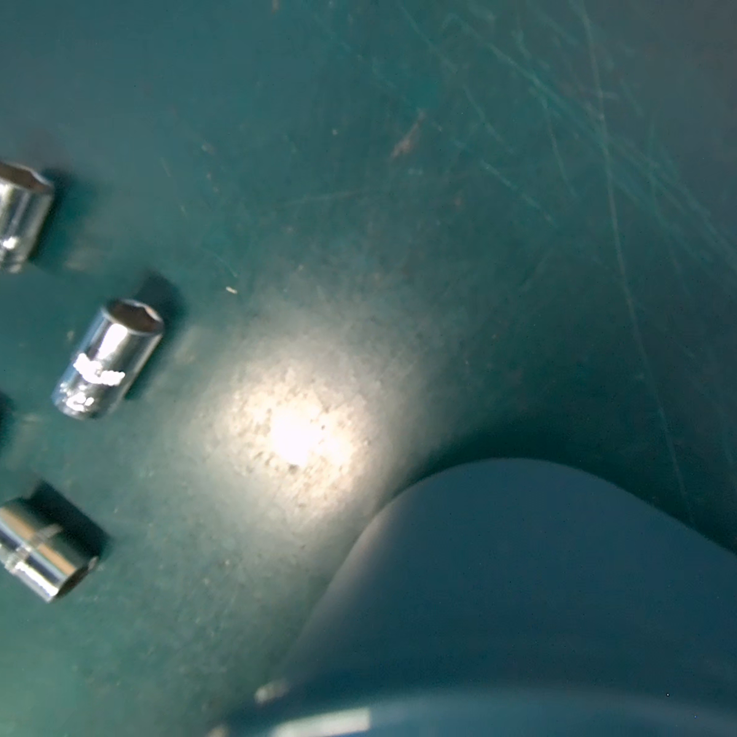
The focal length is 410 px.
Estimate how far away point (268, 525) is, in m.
0.10
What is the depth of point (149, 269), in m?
0.10
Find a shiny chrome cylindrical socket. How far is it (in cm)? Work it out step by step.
Location: (119, 341)
Edges: (73, 416), (143, 302)
Span in the image = sqrt((143 - 73)^2 + (416 - 302)^2) = 134 px
Real span: about 3.2 cm
Distance from the camera = focal length * real span / span in the image = 410 * 3.2 / 134 = 9.8 cm
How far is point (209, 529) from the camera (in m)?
0.10
